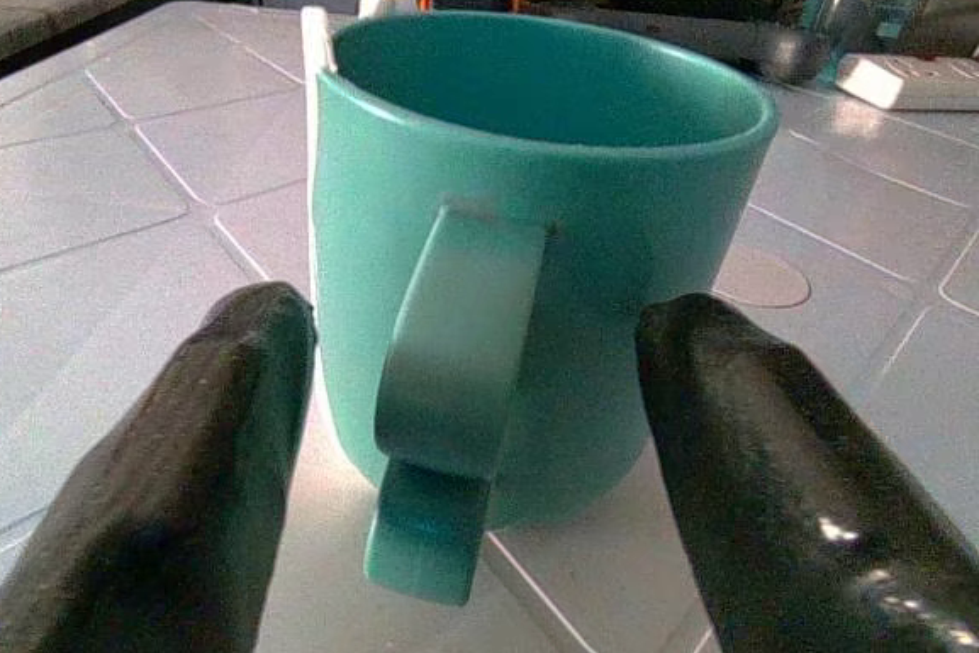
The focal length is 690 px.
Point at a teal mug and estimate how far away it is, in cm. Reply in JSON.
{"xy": [528, 180], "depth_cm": 9.2}
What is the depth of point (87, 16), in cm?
53.5
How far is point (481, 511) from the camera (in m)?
0.09
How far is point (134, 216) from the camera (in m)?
0.26
